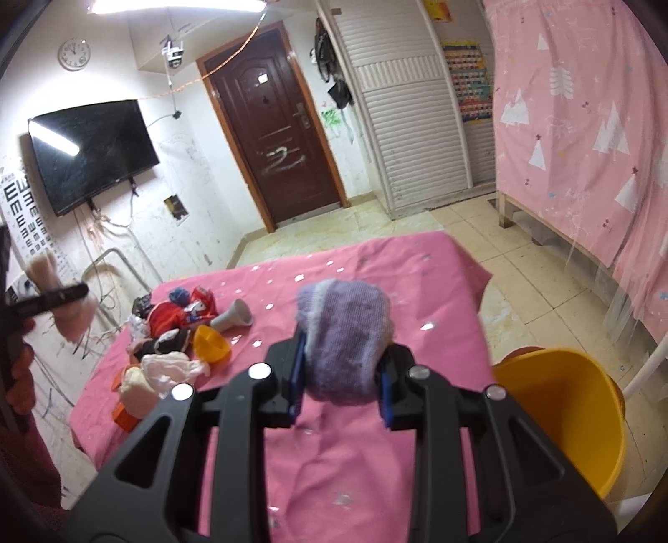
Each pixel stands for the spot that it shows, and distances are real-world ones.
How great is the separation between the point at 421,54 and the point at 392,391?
83.30 inches

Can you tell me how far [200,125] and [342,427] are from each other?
9.215 feet

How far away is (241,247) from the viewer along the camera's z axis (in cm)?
258.1

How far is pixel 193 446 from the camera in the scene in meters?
0.051

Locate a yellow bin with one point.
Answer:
(564, 418)

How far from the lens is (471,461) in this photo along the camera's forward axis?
10.3cm

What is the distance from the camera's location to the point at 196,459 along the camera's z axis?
0.162ft

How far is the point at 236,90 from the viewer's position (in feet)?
6.463

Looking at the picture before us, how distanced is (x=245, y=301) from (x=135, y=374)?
176mm

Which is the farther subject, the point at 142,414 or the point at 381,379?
the point at 142,414

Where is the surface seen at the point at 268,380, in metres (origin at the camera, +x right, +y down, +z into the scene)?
(-0.023, 0.039, 0.077)

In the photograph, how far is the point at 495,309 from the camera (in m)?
1.035

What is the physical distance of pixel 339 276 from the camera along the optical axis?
0.303 metres

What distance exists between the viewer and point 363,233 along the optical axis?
205.6 cm

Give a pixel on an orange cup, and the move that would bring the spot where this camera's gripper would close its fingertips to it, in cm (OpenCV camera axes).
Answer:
(211, 345), offset (-13.5, 5.0, 10.8)

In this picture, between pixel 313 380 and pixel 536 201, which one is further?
pixel 536 201

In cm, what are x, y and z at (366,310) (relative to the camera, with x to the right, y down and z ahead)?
(1.2, 1.9, 10.3)

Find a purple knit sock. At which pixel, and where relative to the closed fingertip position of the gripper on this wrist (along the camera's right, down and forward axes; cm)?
[342, 343], offset (0.1, -0.6, -3.3)

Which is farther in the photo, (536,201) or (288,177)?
(288,177)

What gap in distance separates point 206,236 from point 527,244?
2425 millimetres

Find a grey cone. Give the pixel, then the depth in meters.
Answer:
[234,315], 0.271 meters
